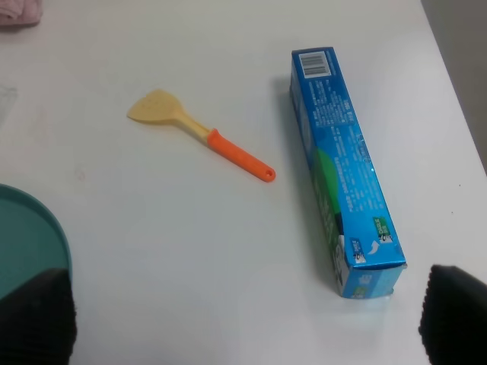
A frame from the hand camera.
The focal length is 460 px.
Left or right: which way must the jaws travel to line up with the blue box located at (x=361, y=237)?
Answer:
Right.
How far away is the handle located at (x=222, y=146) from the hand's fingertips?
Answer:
33.8 centimetres.
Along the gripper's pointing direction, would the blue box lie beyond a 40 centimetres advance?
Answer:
No.
